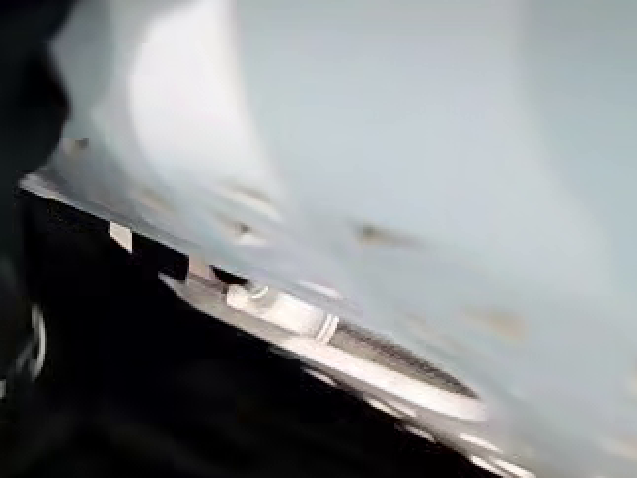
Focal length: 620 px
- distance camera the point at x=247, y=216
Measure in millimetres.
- 72 millimetres
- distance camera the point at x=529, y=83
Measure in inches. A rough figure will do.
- 2 inches
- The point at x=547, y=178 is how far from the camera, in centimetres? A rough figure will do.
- 5 centimetres
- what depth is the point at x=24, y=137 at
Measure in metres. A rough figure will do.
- 0.06 metres
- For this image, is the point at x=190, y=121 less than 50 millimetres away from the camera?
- no
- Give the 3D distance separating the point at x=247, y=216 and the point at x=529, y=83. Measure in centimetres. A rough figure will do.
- 4 centimetres
